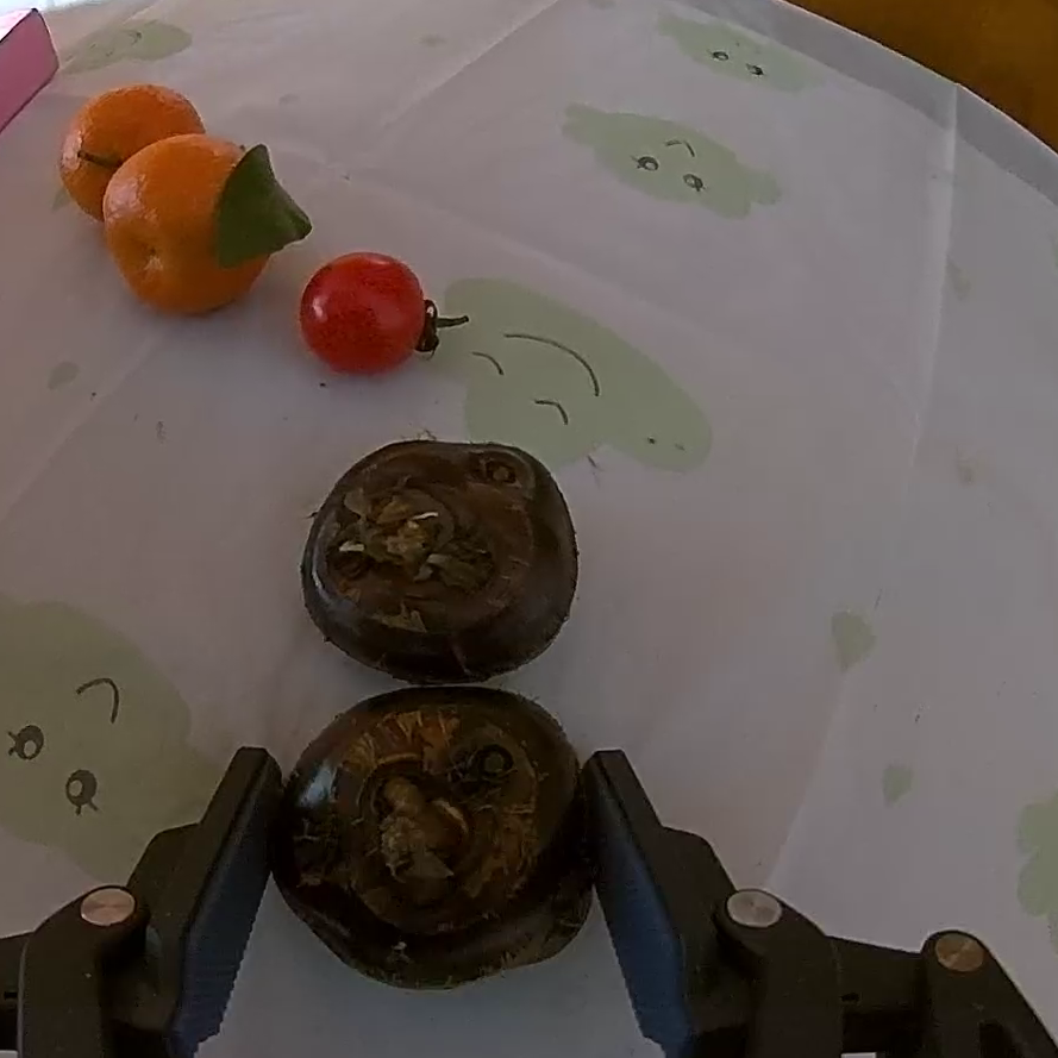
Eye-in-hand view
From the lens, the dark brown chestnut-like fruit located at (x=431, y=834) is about 9.4 centimeters away.
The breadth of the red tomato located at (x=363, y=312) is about 2.6 centimeters.
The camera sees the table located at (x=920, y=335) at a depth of 16.2 centimeters.
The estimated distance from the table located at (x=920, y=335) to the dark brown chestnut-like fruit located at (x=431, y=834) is 18.2 centimeters.
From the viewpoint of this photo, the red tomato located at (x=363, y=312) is 13.7 centimeters away.
